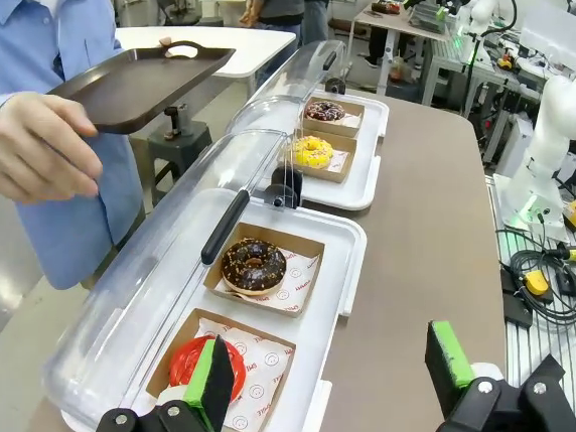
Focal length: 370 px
The distance from the camera to the point at (473,414) is 73 millimetres.
For the point at (284,391) versus the point at (374,248), the deeper object is the point at (374,248).
From the look of it, the point at (568,309) is 663 millimetres from the camera.
Seen from the camera, of the point at (158,0) and the point at (532,311) the further one is the point at (158,0).
In camera coordinates, the point at (364,236) has a depth of 572 millimetres.
